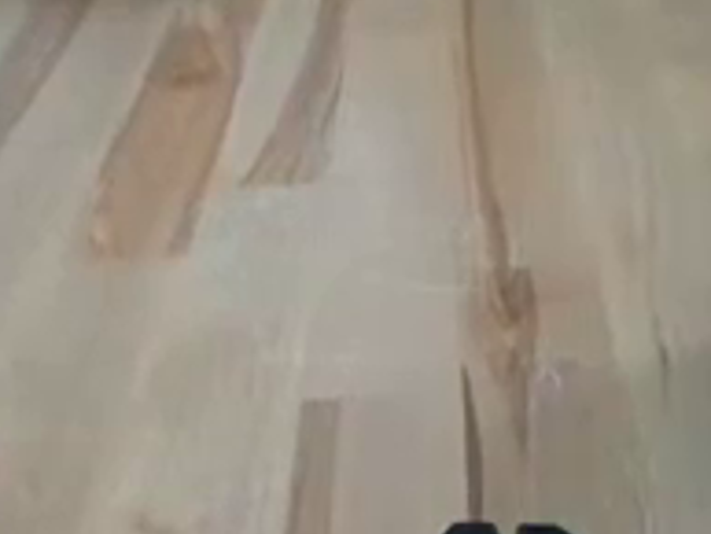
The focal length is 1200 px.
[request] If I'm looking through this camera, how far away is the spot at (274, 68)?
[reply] 21.4 in
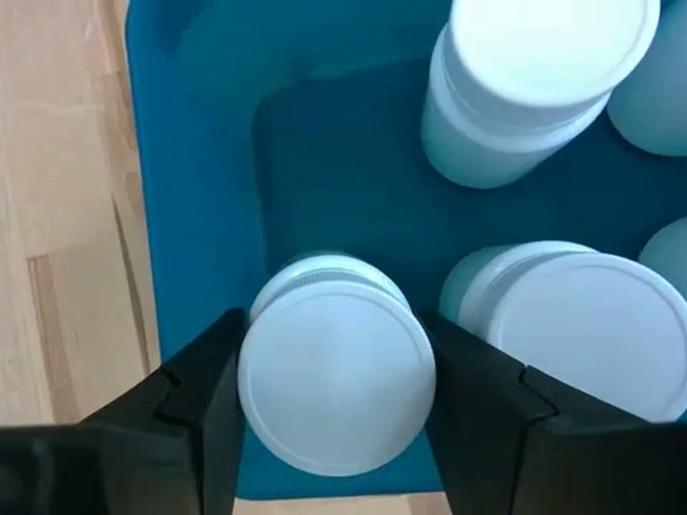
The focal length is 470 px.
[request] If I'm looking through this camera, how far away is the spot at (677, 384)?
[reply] 3.6 in
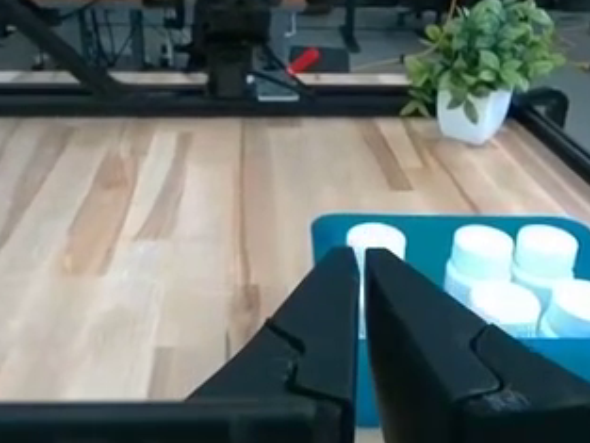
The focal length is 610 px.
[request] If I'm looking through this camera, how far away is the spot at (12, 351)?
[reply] 15.5 in
